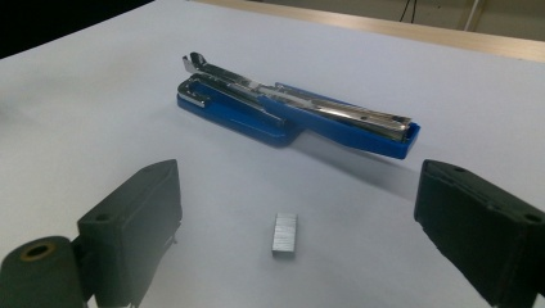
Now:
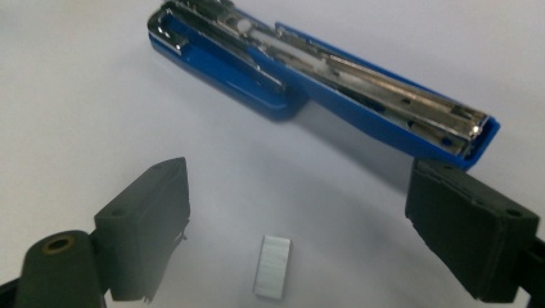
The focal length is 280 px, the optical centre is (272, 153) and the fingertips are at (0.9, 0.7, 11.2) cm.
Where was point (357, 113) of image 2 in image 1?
[334, 128]
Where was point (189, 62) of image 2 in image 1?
[209, 112]
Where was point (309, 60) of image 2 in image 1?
[300, 101]
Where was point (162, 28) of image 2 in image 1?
[190, 91]
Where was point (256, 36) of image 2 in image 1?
[262, 90]
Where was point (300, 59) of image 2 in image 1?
[294, 101]
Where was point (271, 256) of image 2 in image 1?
[283, 224]
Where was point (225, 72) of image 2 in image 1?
[238, 117]
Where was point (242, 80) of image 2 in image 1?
[250, 121]
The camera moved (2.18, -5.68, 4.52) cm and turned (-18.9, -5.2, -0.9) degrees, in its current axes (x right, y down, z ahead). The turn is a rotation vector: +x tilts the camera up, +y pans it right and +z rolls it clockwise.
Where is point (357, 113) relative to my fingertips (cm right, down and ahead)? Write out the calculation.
In image 1: (334, 128)
Lens distortion: small
Without the rotation = (334, 128) rotated by (18.9, 5.2, 0.9) degrees = (370, 28)
Disparity in y = 28 - 113 = -85 px
Pixels from centre = 28 - 153 = -125 px
Depth = (focal length * move down - pixels from centre * move ahead) / disparity = (280 * (-5.68) - (-125) * 4.52) / (-85) = (-1590.4 - (-565)) / (-85) = -1025.4 / (-85) = 12.1 cm
Right of the camera = (x - centre x) * depth / focal length = (357 - 272) * 12.1 / 280 = 3.7 cm
Down from the camera = (y - centre y) * depth / focal length = (113 - 153) * 12.1 / 280 = -1.7 cm
Offset = (right, down, depth) - fingertips = (3.7, -1.7, 12.1) - (0.9, 0.7, 11.2) = (2.8, -2.4, 0.9) cm
Would closing now pinch that exact spot? no
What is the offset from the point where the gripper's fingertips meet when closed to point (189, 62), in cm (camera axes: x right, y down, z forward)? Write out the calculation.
In image 1: (209, 112)
Lens distortion: small
Without the rotation = (209, 112) rotated by (18.9, 5.2, 0.9) degrees = (231, 10)
Disparity in y = 10 - 62 = -52 px
Pixels from centre = 10 - 153 = -143 px
Depth = (focal length * move down - pixels from centre * move ahead) / disparity = (280 * (-5.68) - (-143) * 4.52) / (-52) = (-1590.4 - (-646.36)) / (-52) = -944.04 / (-52) = 18.2 cm
Right of the camera = (x - centre x) * depth / focal length = (189 - 272) * 18.2 / 280 = -5.4 cm
Down from the camera = (y - centre y) * depth / focal length = (62 - 153) * 18.2 / 280 = -5.9 cm
Offset = (right, down, depth) - fingertips = (-5.4, -5.9, 18.2) - (0.9, 0.7, 11.2) = (-6.3, -6.6, 7.0) cm
Would closing now pinch that exact spot? no
